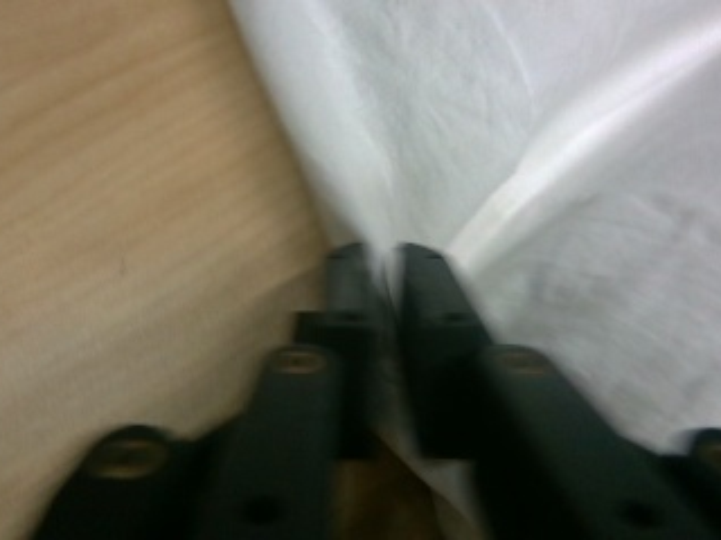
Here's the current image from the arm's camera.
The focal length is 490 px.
Compute the depth of the white cloth at pixel (580, 169) in camera coordinates.
A: 0.155 meters
B: 0.056 meters
C: 0.093 meters
D: 0.259 meters
A
Could you estimate how far pixel (300, 102) is from the camera?
A: 0.274 meters
B: 0.551 meters
C: 0.137 meters
D: 1.107 meters
C
From the camera, how far is pixel (447, 295)?
A: 0.091 meters
B: 0.030 meters
C: 0.052 meters
D: 0.158 meters
A
Pixel (634, 136) nearer to the lens than pixel (325, 217)?
A: No
B: Yes
A
